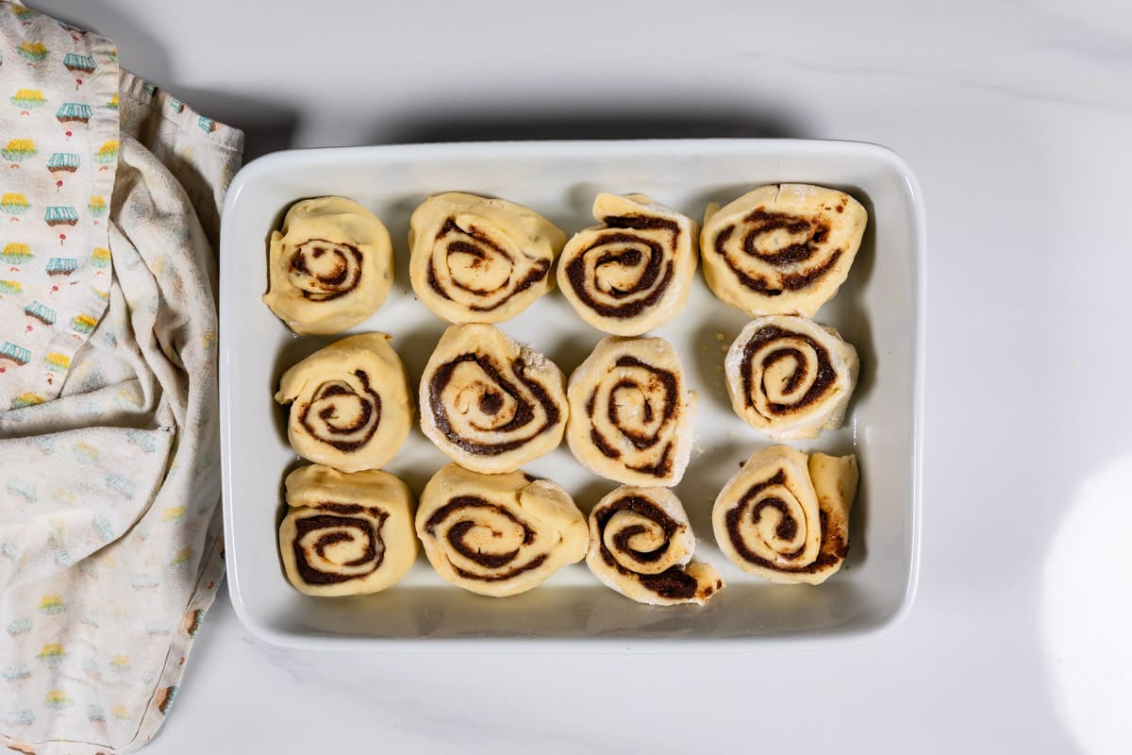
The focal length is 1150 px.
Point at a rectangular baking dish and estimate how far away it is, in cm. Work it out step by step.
Position in the image: (565, 338)
Edge pixels: (225, 394), (922, 394)
Size in pixels = 922 - 225 = 697 px
Physical size: about 34.1 cm
Depth = focal length * physical size / size in pixels = 1150 * 34.1 / 697 = 56.3 cm
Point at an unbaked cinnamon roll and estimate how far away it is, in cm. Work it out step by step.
Position in the image: (498, 529)
Edge pixels: (417, 518), (587, 541)
Size in pixels = sqrt((587 - 417)^2 + (541 - 518)^2) = 172 px
Physical size: about 8.5 cm
Depth = focal length * physical size / size in pixels = 1150 * 8.5 / 172 = 56.8 cm
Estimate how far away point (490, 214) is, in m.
0.556
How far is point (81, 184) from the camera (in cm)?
56.5
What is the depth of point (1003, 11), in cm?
59.6
